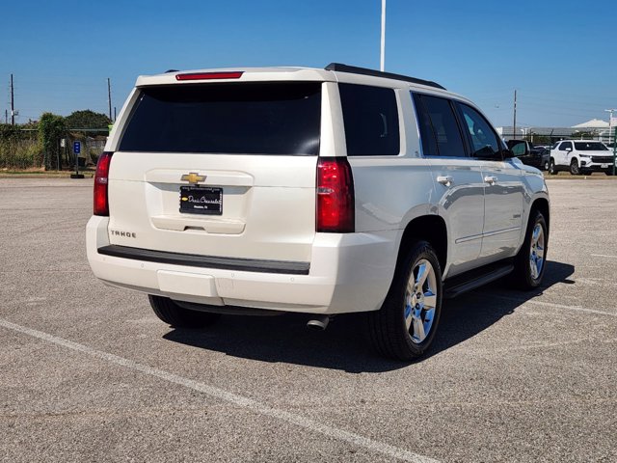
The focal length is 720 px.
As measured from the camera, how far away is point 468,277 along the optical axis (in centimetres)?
623

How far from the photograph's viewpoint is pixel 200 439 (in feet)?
12.0

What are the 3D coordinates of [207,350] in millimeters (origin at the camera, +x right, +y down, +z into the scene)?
(-737, 871, 5270)

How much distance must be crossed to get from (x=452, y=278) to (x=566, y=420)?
2222 mm

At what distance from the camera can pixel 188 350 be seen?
5.25 m

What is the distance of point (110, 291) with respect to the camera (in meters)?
7.31

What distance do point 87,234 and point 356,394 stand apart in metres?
2.25

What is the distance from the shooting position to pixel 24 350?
17.0 feet

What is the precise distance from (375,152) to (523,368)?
176 centimetres

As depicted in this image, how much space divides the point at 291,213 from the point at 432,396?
1375 mm

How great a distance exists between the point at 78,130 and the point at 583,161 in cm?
2561

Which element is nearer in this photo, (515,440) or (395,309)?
(515,440)

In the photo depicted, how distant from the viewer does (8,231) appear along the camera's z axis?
39.4 ft

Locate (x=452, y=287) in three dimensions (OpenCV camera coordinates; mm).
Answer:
(1160, 454, 5801)

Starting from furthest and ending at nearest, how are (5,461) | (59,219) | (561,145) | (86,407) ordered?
(561,145) → (59,219) → (86,407) → (5,461)

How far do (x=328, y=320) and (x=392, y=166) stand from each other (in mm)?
1110

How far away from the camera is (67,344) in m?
5.34

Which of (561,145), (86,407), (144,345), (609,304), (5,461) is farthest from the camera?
(561,145)

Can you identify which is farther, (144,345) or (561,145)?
(561,145)

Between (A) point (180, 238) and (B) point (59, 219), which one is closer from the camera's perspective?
(A) point (180, 238)

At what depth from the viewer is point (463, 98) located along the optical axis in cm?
646

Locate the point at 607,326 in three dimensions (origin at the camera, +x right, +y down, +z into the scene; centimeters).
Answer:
(249, 79, 599)

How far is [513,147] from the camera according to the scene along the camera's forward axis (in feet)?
23.7
